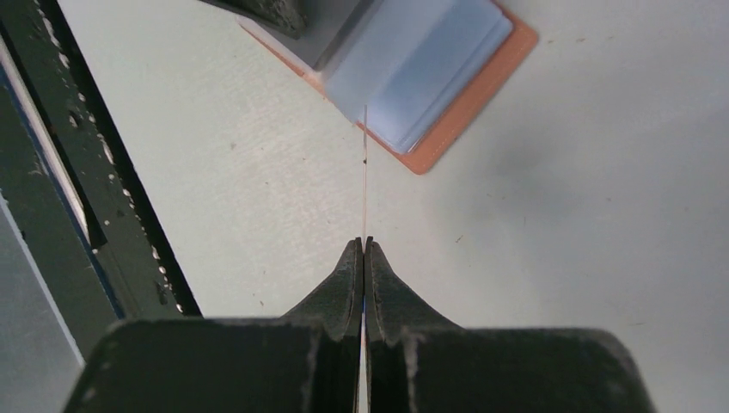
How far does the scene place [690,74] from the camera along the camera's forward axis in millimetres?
195

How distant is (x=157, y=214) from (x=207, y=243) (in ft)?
0.16

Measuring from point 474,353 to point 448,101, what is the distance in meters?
0.21

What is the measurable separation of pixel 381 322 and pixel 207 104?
0.24 m

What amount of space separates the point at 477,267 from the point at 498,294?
0.87 inches

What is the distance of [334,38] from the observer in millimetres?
226

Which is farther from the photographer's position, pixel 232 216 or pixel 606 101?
pixel 232 216

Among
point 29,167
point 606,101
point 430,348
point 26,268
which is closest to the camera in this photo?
point 430,348

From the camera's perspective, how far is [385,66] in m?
0.23

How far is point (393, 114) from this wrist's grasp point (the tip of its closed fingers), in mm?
107

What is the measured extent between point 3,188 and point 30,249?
0.06m

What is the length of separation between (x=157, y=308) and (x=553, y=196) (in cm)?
30.7

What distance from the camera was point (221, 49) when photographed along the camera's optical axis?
254 millimetres

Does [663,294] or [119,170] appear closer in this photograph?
[663,294]

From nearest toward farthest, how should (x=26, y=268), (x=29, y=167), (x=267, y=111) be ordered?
1. (x=267, y=111)
2. (x=29, y=167)
3. (x=26, y=268)

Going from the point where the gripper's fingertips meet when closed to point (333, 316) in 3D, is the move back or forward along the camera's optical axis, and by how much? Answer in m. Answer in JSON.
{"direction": "back", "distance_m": 0.073}

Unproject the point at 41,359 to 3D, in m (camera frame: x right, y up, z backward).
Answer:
(-0.300, -0.141, -0.339)

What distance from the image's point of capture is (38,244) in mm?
315

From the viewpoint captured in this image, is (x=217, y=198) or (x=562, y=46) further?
(x=217, y=198)

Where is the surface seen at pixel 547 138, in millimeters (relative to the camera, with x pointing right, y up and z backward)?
(105, 40, -216)

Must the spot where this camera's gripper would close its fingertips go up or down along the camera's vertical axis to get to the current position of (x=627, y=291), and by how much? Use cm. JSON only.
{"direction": "down", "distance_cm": 3.4}

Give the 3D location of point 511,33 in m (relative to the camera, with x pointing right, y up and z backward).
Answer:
(0.082, 0.099, -0.211)

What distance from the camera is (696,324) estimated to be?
0.21 m

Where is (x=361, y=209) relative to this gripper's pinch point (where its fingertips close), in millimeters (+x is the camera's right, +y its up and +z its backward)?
(-3, 15, -100)

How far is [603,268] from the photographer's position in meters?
0.22

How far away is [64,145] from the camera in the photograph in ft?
0.97

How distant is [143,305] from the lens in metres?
0.30
